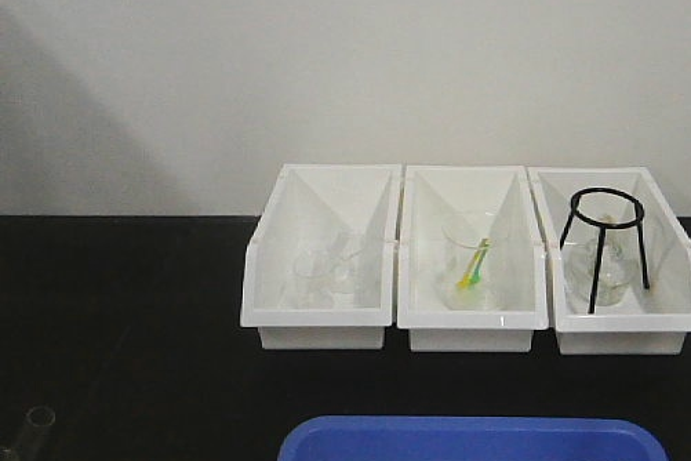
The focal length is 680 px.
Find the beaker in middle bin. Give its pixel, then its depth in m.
(468, 240), 0.894 m
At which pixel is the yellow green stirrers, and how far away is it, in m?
(472, 276), 0.807 m
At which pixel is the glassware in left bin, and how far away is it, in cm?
(316, 279), 82.4 cm
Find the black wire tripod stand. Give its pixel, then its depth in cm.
(640, 204), 84.1 cm
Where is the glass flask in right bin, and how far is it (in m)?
(614, 285), 0.813 m
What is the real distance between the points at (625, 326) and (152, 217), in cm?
67.8
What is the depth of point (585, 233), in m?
0.900
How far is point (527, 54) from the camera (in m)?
0.875
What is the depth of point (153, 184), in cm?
96.3
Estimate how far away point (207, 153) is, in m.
0.938
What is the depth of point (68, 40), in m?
0.872
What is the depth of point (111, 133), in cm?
93.3
